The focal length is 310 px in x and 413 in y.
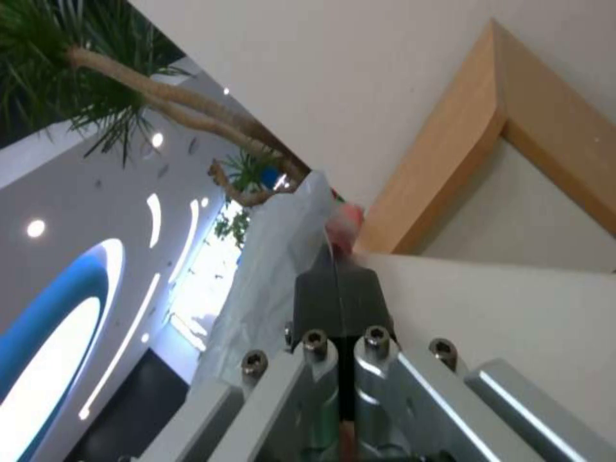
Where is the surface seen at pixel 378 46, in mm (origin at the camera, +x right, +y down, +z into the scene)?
(148, -295, 657)

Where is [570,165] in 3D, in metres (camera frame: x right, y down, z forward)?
(0.257, -0.049, 0.302)

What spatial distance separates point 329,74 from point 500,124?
497 mm

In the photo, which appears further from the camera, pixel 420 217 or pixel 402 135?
pixel 402 135

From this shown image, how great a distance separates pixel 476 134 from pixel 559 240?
4.98 inches

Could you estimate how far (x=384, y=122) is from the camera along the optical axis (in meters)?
0.717

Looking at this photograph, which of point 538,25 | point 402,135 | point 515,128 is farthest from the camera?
point 402,135

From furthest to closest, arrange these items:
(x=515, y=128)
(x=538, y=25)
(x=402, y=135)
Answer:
(x=402, y=135) → (x=538, y=25) → (x=515, y=128)

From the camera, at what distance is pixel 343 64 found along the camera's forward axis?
0.700 metres

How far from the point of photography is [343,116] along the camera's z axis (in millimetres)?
753

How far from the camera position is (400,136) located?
717 millimetres

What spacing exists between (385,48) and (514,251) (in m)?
0.438

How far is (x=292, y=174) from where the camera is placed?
4.680ft

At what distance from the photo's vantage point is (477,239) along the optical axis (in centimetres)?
35.4

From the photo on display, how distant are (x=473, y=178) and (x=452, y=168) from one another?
0.022 m

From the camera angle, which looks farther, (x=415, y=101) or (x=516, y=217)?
(x=415, y=101)

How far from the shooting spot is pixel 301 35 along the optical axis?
71.1cm

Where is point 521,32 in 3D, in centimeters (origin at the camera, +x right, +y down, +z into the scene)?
(38.2, -26.9, 55.3)

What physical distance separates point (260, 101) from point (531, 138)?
2.173ft

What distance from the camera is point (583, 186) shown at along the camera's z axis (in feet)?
0.968

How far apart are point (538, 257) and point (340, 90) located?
0.505 m

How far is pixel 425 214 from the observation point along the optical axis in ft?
1.145

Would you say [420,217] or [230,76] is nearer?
[420,217]
